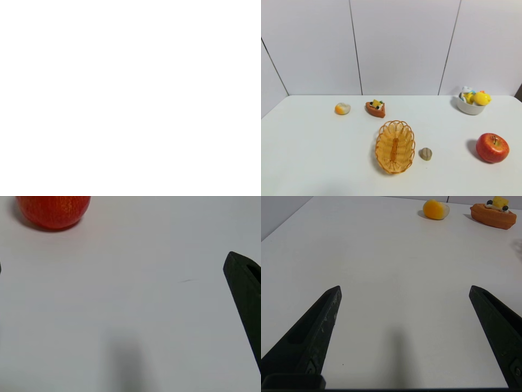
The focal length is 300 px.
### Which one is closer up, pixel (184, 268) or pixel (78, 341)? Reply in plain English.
That would be pixel (78, 341).

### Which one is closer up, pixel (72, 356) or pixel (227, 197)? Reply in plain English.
That would be pixel (72, 356).

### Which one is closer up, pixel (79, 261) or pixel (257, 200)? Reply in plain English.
That would be pixel (79, 261).

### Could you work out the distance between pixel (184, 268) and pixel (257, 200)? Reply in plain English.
roughly 22.8 cm

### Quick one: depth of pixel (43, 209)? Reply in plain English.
I'd estimate 26.9 cm.

